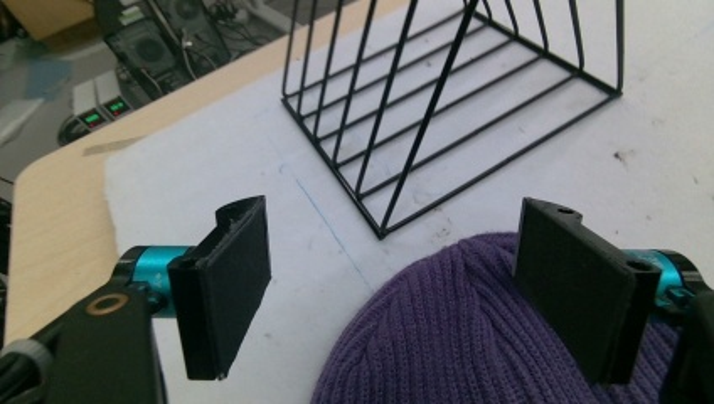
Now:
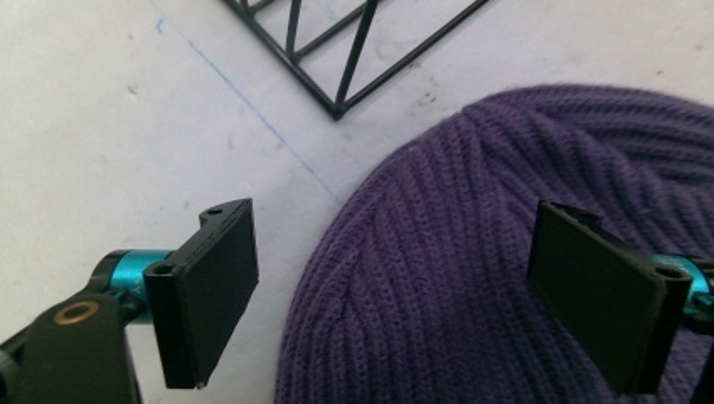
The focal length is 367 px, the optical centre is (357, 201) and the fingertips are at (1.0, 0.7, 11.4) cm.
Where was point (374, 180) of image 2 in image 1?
[395, 280]
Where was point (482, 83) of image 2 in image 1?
[484, 226]
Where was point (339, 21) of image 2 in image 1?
[392, 176]
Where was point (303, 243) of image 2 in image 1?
[345, 318]
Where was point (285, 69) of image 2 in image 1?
[352, 203]
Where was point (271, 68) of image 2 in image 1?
[344, 201]
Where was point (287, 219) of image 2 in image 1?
[337, 301]
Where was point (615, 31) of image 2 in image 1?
[584, 199]
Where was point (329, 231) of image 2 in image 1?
[361, 309]
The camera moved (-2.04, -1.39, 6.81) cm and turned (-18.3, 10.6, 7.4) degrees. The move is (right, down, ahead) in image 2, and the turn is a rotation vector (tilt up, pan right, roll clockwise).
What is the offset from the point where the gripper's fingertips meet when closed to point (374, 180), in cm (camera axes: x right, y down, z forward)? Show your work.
Match in image 1: (395, 280)
Lens distortion: small
With the camera's turn undone = (395, 280) rotated by (18.3, -10.6, -7.4) degrees = (329, 160)
Shift in x = 329 - 374 = -45 px
Pixels from centre = 329 - 357 = -28 px
Depth = (focal length * move right - pixels from centre * move ahead) / shift = (367 * (-2.04) - (-28) * 6.81) / (-45) = (-748.68 - (-190.68)) / (-45) = -558 / (-45) = 12.4 cm
Right of the camera = (x - centre x) * depth / focal length = (374 - 357) * 12.4 / 367 = 0.6 cm
Down from the camera = (y - centre y) * depth / focal length = (180 - 201) * 12.4 / 367 = -0.7 cm
Offset = (right, down, depth) - fingertips = (0.6, -0.7, 12.4) - (1.0, 0.7, 11.4) = (-0.4, -1.4, 1.0) cm
Is that point where the fingertips would close? maybe
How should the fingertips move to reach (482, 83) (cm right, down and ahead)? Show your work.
Match in image 1: (484, 226)
Lens distortion: small
With the camera's turn undone = (484, 226) rotated by (18.3, -10.6, -7.4) degrees = (409, 96)
Shift in x = 409 - 482 = -73 px
Pixels from centre = 409 - 357 = 52 px
Depth = (focal length * move right - pixels from centre * move ahead) / shift = (367 * (-2.04) - 52 * 6.81) / (-73) = (-748.68 - 354.12) / (-73) = -1102.8 / (-73) = 15.1 cm
Right of the camera = (x - centre x) * depth / focal length = (482 - 357) * 15.1 / 367 = 5.1 cm
Down from the camera = (y - centre y) * depth / focal length = (83 - 201) * 15.1 / 367 = -4.9 cm
Offset = (right, down, depth) - fingertips = (5.1, -4.9, 15.1) - (1.0, 0.7, 11.4) = (4.1, -5.6, 3.7) cm
Is that point where the fingertips would close? no
